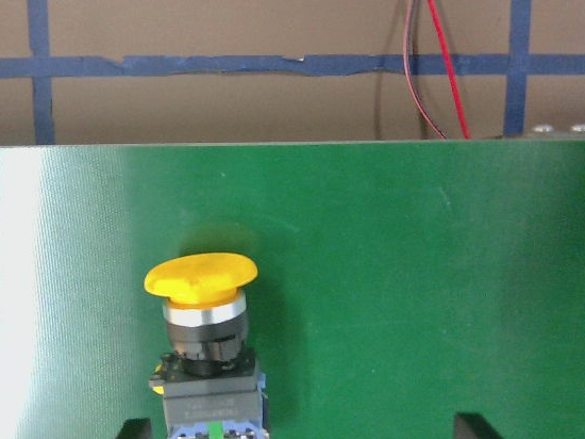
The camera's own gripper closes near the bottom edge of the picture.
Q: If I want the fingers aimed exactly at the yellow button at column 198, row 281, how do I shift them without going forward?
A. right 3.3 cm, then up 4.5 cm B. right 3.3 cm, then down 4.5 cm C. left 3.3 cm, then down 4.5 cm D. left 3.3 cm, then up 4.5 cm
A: D
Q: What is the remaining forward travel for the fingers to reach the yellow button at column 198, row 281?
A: 0.9 cm.
